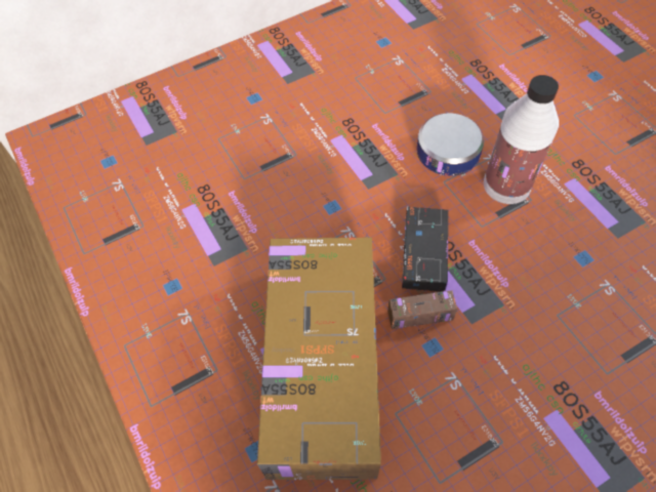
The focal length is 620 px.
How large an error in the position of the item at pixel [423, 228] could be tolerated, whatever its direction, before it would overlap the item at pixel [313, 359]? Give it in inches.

1.5

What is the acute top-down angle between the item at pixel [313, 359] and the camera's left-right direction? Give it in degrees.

90

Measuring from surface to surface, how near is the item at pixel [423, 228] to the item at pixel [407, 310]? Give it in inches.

0.5

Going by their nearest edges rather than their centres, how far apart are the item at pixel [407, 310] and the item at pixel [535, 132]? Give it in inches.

6.3

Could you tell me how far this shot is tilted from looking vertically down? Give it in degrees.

31

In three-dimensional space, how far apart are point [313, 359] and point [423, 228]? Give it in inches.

9.1

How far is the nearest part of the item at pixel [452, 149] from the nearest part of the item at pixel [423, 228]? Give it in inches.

2.6

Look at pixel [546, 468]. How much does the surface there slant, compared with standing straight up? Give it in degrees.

90

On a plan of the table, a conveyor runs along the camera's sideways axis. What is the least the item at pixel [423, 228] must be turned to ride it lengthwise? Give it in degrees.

84

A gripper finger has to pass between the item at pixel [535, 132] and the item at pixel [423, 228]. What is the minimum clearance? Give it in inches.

2.7

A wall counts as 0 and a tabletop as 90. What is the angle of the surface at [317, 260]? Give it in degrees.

90

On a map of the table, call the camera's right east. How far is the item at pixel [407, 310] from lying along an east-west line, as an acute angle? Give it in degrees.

9

